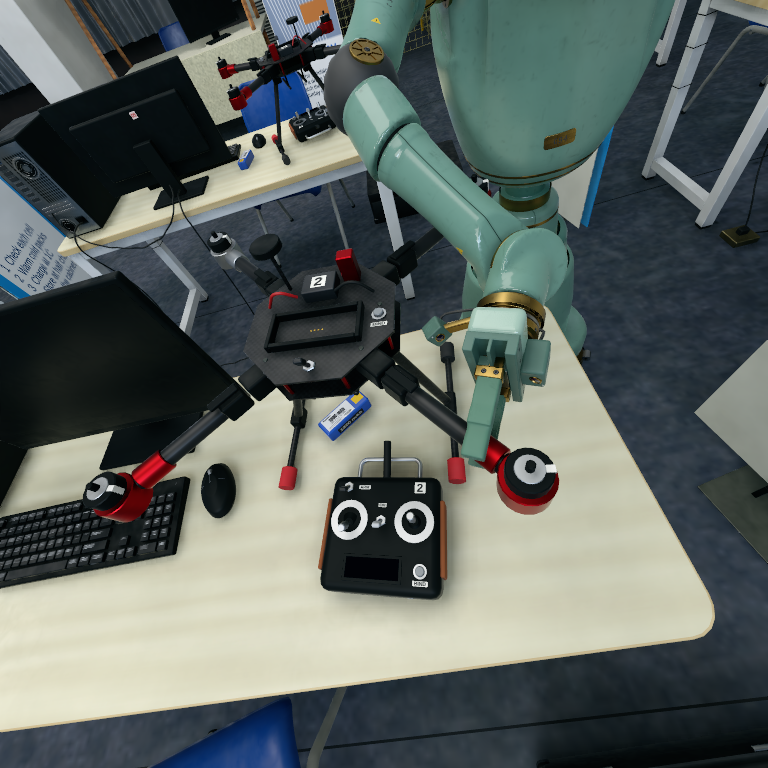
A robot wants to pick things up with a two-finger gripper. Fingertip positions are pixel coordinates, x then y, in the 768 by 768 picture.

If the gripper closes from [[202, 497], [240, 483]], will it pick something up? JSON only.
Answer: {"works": true}

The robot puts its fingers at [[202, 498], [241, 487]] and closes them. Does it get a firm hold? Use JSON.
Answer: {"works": true}

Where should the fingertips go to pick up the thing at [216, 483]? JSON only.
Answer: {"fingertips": [[199, 501], [243, 488]]}

